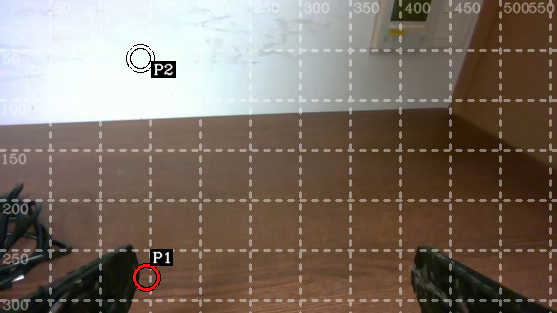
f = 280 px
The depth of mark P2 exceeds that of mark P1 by 261mm.
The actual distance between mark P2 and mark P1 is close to 425mm.
